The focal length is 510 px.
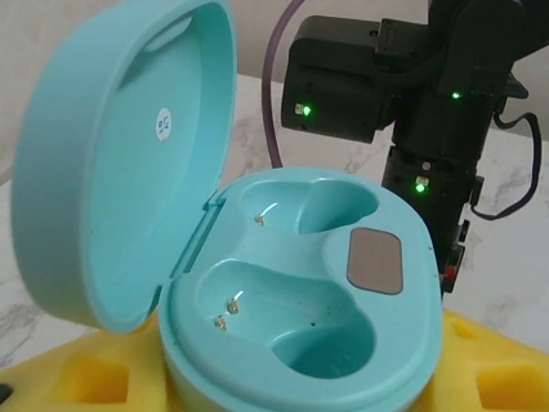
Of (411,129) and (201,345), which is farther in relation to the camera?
(411,129)

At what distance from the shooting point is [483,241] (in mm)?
490

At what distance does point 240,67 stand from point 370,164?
0.357 m

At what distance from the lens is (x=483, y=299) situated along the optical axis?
0.439 m

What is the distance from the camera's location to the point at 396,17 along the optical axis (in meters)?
0.676

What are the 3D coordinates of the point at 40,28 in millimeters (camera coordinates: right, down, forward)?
(-280, -213, 605)

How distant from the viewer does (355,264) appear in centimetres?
7.9

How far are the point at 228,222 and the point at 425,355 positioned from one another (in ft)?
0.126

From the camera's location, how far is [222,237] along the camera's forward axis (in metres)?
0.084

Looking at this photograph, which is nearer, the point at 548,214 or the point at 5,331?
the point at 5,331

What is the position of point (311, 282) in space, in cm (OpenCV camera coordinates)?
(0.6, 1.1, 7.7)

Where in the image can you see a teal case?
[299, 312]

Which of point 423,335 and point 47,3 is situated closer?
point 423,335

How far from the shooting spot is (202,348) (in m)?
0.065

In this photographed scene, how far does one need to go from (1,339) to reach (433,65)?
39.2cm

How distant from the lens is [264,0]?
2.448 feet

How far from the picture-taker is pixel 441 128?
0.938ft

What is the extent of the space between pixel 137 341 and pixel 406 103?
0.257 m
